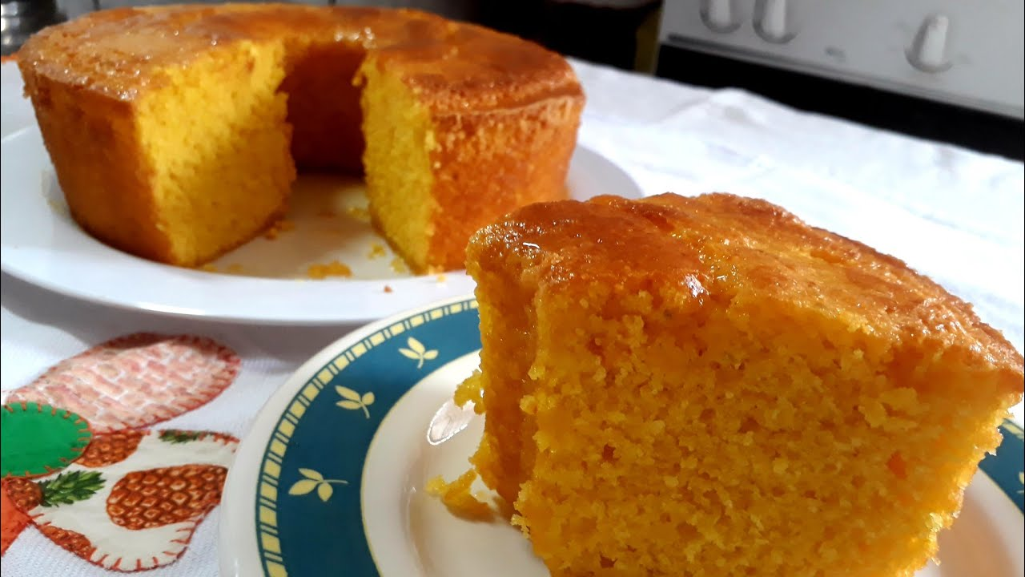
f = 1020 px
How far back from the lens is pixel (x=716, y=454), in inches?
6.8 in.

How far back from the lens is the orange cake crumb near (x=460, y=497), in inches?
7.4 in.

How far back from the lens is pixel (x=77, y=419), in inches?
8.0 in.

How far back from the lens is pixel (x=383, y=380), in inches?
8.0 in.

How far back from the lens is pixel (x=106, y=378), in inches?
8.5 in.

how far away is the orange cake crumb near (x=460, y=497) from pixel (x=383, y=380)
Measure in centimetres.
approx 3.1 cm

